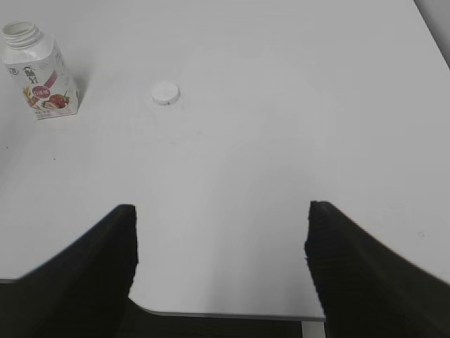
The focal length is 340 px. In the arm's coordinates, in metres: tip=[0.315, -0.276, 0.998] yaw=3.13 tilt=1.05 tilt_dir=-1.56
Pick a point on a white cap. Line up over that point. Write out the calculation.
White cap: at (166, 93)
Where the gripper would land: (228, 336)
Error right in the picture ~ -0.077 m
Error up in the picture ~ 0.290 m
Picture right, in the arm's axes = (cos(yaw), sin(yaw)) = (cos(3.13), sin(3.13)) = (-1.000, 0.012)
Picture up, in the arm's axes = (-sin(yaw), cos(yaw)) = (-0.012, -1.000)
Move = error right * picture right + error up * picture up = -0.077 * (-1.000, 0.012) + 0.290 * (-0.012, -1.000) = (0.074, -0.291) m
Target = tip + move = (0.315, -0.276) + (0.074, -0.291) = (0.389, -0.567) m
Length of the move = sqrt(0.074**2 + (-0.291)**2) = 0.300 m
Lined up to begin with (within 0.02 m)? 0.300 >= 0.02, so no
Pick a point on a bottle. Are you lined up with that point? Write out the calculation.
Bottle: at (33, 60)
Where the gripper would land: (228, 336)
Error right in the picture ~ -0.202 m
Error up in the picture ~ 0.253 m
Picture right, in the arm's axes = (cos(yaw), sin(yaw)) = (cos(3.13), sin(3.13)) = (-1.000, 0.012)
Picture up, in the arm's axes = (-sin(yaw), cos(yaw)) = (-0.012, -1.000)
Move = error right * picture right + error up * picture up = -0.202 * (-1.000, 0.012) + 0.253 * (-0.012, -1.000) = (0.199, -0.255) m
Target = tip + move = (0.315, -0.276) + (0.199, -0.255) = (0.514, -0.531) m
Length of the move = sqrt(0.199**2 + (-0.255)**2) = 0.323 m
Lined up (within 0.02 m)? 0.323 >= 0.02, so no
